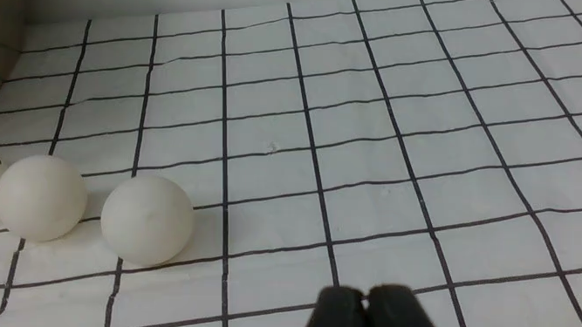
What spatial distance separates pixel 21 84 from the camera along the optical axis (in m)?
0.53

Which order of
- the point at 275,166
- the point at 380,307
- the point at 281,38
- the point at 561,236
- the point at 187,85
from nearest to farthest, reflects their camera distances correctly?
the point at 380,307 → the point at 561,236 → the point at 275,166 → the point at 187,85 → the point at 281,38

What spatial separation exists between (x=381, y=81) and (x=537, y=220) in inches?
6.09

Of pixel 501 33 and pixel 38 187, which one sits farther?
pixel 501 33

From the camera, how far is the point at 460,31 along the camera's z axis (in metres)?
0.53

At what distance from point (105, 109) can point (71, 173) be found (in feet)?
0.37

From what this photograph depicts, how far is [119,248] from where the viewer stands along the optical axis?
0.35m

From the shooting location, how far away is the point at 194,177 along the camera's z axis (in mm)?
421

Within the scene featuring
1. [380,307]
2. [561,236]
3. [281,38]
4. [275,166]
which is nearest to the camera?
[380,307]

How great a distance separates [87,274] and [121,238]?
0.102 feet

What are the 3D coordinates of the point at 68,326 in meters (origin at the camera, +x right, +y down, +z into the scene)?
(-0.093, 0.068, 0.341)

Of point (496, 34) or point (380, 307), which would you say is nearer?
point (380, 307)

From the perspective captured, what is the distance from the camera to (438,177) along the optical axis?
39.8 centimetres

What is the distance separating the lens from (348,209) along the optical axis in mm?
384

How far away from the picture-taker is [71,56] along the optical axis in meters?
0.55

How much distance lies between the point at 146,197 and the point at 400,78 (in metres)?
0.20

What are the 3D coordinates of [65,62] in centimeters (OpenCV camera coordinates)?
(-15.3, -6.9, 54.9)

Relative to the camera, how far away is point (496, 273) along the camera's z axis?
1.108ft

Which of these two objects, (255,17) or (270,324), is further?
(255,17)

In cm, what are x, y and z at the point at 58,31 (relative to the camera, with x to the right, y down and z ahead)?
(-16.9, -9.6, 58.7)

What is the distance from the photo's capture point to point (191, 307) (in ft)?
1.12

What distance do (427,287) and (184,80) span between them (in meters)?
0.24

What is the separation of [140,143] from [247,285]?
0.461 feet
